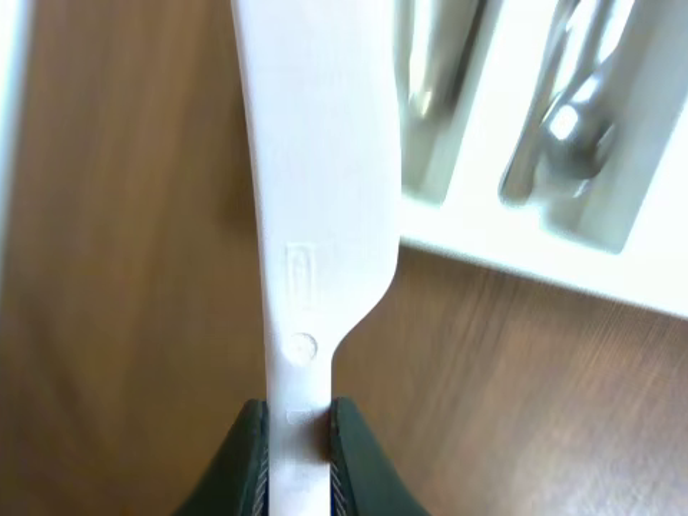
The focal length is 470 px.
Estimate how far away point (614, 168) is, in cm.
29.0
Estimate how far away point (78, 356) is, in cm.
42.8
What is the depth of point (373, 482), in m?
0.061
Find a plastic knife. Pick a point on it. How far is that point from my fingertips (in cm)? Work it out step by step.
Where the fingertips would meet: pixel (299, 423), depth: about 9.5 cm
Plastic knife: pixel (317, 215), depth: about 8.1 cm
Ahead = object depth - fingertip depth = 8.1 - 9.5 = -1.4 cm
Right of the fingertips: about 0.3 cm
Down from the fingertips: about -4.1 cm
Distance = sqrt(ahead^2 + right^2 + down^2) = sqrt((-1.4)^2 + 0.3^2 + (-4.1)^2) = 4.3 cm
